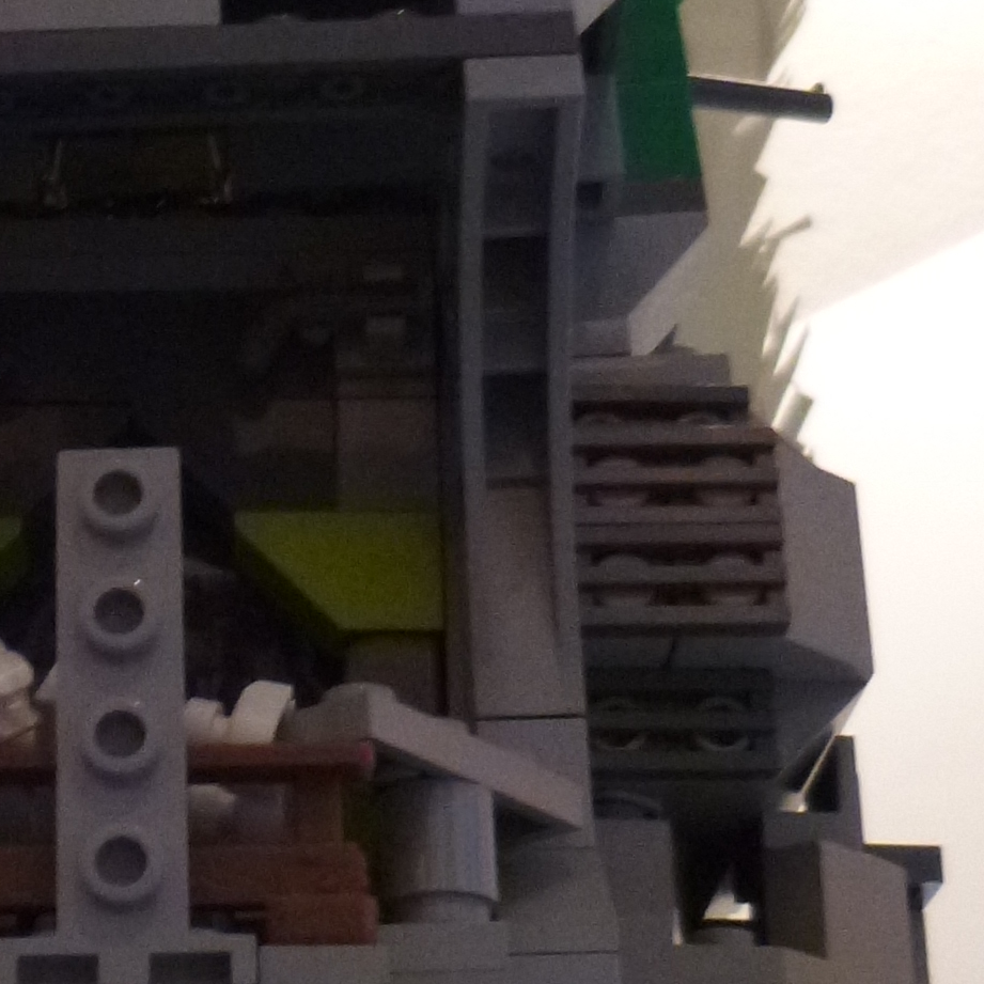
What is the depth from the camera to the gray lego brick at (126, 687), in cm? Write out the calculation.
Edges: (110, 451), (123, 983)
Actual size across the line of sight ≈ 3.4 cm
Apparent size = sqrt((123 - 110)^2 + (983 - 451)^2) = 532 px
Focal length ≈ 2810 px
Depth = focal length * actual size / apparent size = 2810 * 3.4 / 532 = 18.0 cm
